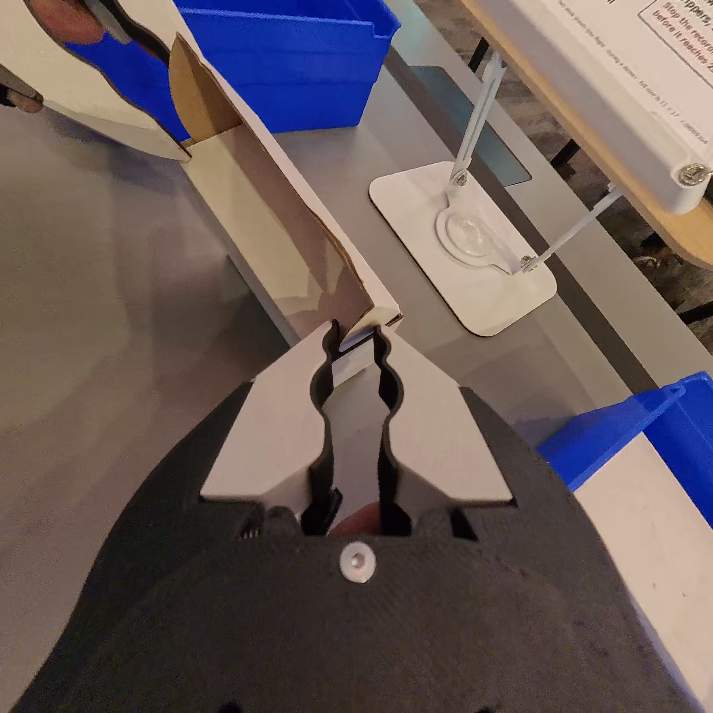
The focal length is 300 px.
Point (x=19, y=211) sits 23.4 cm from the camera.
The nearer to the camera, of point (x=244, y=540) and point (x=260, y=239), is point (x=244, y=540).
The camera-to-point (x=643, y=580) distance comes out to 20.3 cm.
